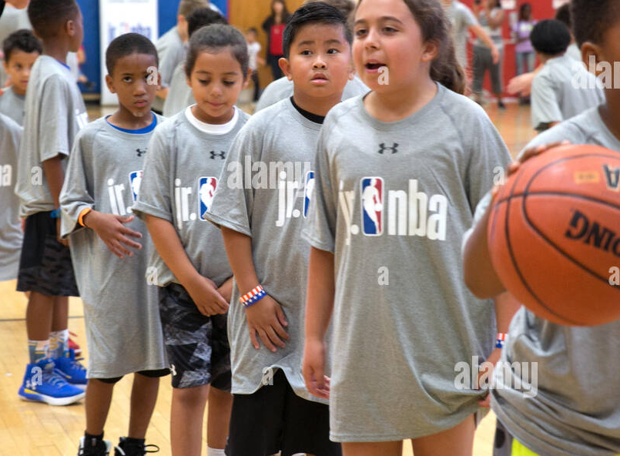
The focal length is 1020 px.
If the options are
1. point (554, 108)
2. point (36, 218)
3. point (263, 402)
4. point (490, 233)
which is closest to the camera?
point (490, 233)

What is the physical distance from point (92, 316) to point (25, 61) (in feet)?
7.81

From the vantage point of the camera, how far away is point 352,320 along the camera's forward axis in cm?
234

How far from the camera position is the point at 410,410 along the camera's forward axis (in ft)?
7.56

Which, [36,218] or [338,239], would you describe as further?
[36,218]

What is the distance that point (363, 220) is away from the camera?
2345mm

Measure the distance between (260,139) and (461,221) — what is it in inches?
30.4

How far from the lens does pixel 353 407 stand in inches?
92.0

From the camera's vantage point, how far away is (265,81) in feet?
60.8

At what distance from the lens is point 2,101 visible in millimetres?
5751

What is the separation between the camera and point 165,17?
690 inches

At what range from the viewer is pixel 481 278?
6.42 feet

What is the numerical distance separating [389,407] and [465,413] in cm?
18

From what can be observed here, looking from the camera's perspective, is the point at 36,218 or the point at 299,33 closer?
the point at 299,33

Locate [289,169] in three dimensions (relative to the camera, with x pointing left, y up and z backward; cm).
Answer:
(6, 17, -287)

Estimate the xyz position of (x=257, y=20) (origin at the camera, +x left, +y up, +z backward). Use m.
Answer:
(0.95, 3.78, -18.44)

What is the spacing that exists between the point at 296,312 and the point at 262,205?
32 centimetres

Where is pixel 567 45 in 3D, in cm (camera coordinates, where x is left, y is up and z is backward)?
(-156, 111, -621)

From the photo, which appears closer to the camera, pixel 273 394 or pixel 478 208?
pixel 478 208

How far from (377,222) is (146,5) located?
50.6ft

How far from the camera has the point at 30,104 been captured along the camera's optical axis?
439 cm

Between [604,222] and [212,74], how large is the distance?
183cm

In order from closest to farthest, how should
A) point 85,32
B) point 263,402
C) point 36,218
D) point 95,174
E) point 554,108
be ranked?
point 263,402 → point 95,174 → point 36,218 → point 554,108 → point 85,32
